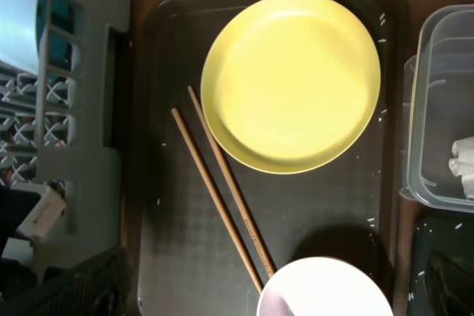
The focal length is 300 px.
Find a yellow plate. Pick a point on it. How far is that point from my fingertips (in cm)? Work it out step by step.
Where the fingertips would meet: at (274, 273), depth: about 9.5 cm
Yellow plate: at (290, 74), depth: about 31.8 cm
Forward = object depth - fingertip depth = 31.8 - 9.5 = 22.3 cm
Right of the fingertips: about 1.7 cm
Down from the fingertips: about -13.0 cm
Distance = sqrt(forward^2 + right^2 + down^2) = sqrt(22.3^2 + 1.7^2 + (-13.0)^2) = 25.9 cm
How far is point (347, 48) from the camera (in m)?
0.30
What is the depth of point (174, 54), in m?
0.36
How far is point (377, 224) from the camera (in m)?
0.29
